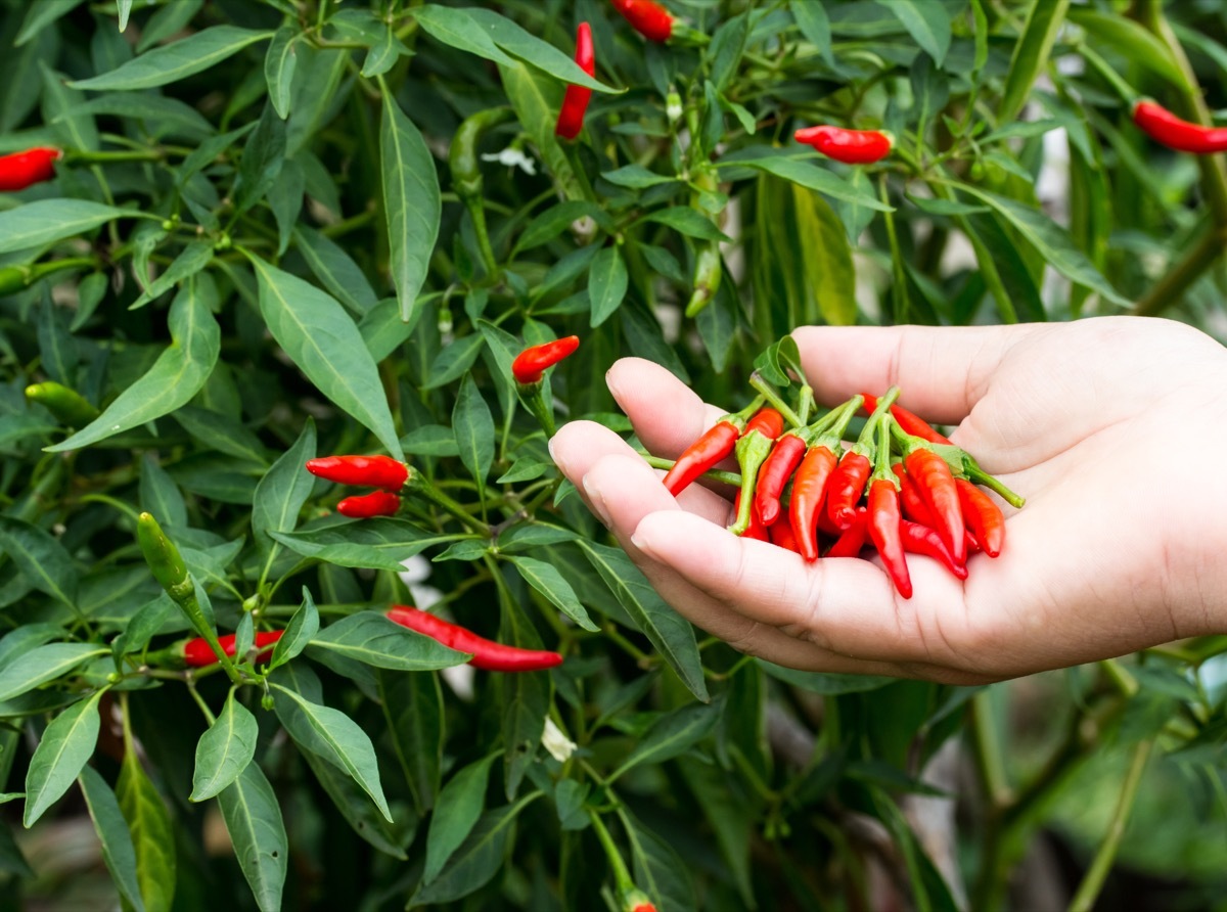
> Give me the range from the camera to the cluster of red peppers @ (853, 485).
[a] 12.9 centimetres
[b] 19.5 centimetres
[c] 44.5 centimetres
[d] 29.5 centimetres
[c] 44.5 centimetres
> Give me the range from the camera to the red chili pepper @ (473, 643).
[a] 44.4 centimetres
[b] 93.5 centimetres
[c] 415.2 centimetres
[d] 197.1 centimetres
[a] 44.4 centimetres
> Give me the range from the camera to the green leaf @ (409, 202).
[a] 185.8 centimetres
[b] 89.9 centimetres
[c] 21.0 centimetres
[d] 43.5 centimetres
[d] 43.5 centimetres
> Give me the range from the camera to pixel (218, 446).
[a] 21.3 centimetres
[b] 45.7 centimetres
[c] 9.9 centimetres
[b] 45.7 centimetres
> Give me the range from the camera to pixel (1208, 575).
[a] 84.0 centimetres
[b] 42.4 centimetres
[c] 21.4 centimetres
[b] 42.4 centimetres
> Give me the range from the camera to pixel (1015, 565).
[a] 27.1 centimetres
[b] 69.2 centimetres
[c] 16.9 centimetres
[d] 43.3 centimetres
[d] 43.3 centimetres
